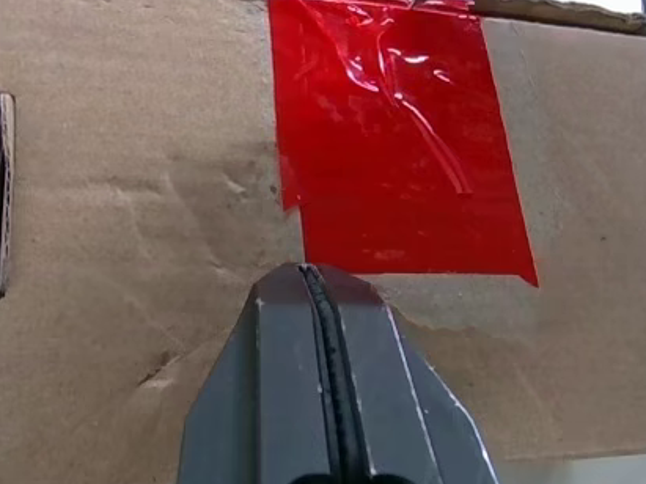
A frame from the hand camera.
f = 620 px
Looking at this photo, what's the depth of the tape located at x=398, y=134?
Around 12.7 centimetres

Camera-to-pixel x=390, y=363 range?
Around 7.0 centimetres

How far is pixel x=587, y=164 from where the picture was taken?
Around 14.0 centimetres

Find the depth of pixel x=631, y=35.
Around 15.5 centimetres

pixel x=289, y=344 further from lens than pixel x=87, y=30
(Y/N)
N

